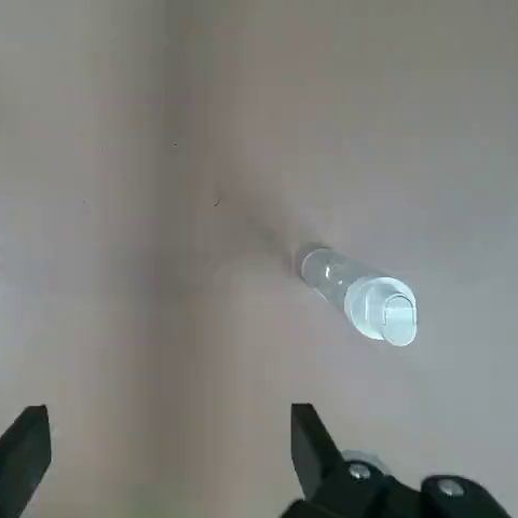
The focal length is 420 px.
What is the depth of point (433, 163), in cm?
57.4
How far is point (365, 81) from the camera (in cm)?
56.1
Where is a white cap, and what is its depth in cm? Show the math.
Pixel: (379, 302)
Endpoints: (345, 311), (416, 311)
Size in pixels = 416 - 345 = 71 px
True size ≈ 6.3 cm
Distance = focal length × true size / size in pixels = 420 × 6.3 / 71 = 37.3 cm
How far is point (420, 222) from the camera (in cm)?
58.7
